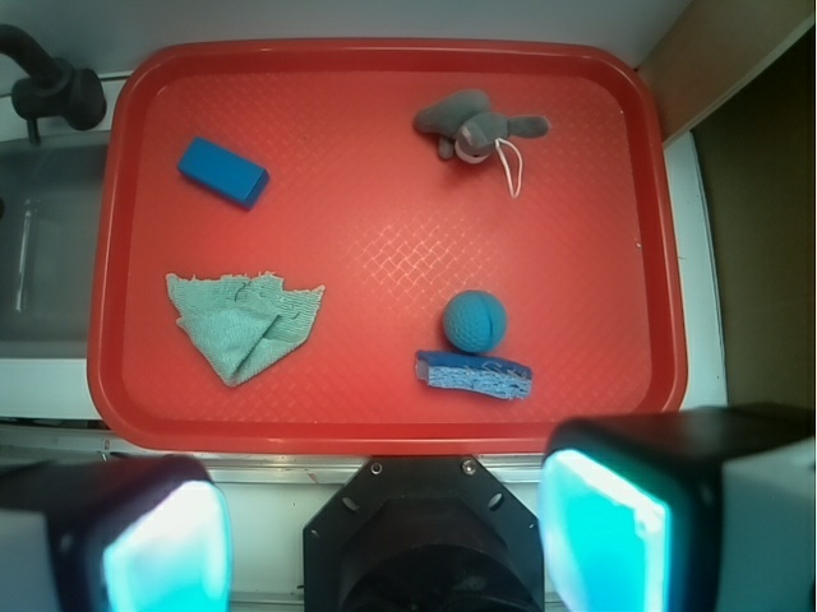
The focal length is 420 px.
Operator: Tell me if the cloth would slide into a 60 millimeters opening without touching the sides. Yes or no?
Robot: No.
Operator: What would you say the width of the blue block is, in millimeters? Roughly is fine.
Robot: Roughly 30 millimeters.
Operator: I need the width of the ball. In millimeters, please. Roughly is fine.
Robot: Roughly 39 millimeters.
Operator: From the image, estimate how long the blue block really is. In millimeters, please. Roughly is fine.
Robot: Roughly 62 millimeters.
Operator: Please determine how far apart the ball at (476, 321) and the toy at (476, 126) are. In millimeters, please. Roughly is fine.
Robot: Roughly 124 millimeters.
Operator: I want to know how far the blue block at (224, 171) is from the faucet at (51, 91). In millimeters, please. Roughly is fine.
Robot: Roughly 142 millimeters.
